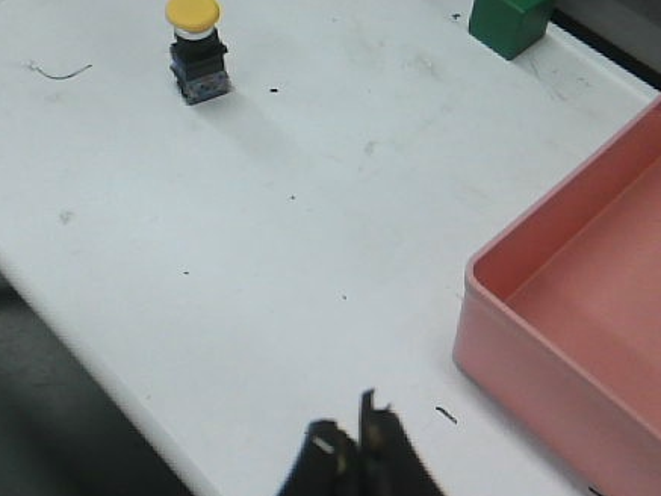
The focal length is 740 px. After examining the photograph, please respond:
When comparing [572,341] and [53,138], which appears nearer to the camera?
[572,341]

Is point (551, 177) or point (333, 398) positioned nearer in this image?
point (333, 398)

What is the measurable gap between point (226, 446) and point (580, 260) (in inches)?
10.54

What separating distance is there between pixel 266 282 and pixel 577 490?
228 mm

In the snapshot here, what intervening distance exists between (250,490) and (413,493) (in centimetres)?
35.1

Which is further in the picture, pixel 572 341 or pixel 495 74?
pixel 495 74

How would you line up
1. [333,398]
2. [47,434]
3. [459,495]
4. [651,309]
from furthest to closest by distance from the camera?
[47,434] → [651,309] → [333,398] → [459,495]

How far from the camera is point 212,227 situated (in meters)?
0.516

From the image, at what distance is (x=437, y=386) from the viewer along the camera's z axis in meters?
0.458

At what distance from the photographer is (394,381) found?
45.8cm

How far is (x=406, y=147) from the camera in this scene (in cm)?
56.8

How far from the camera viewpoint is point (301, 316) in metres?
0.480

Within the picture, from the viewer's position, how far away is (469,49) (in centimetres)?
63.2

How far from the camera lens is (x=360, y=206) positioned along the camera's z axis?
0.534 m

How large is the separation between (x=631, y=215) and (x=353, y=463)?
1.613ft

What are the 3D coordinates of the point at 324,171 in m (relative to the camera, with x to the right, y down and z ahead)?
(-0.004, -0.056, 0.550)

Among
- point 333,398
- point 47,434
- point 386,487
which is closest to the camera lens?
point 386,487

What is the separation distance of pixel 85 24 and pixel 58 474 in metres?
0.779

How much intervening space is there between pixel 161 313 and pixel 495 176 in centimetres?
26.3

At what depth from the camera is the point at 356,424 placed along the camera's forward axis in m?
0.442

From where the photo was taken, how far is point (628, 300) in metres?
0.495

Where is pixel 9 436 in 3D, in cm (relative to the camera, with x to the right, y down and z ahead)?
(-50.4, 29.7, 118.0)

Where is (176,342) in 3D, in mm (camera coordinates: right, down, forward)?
(-96, 59, 464)
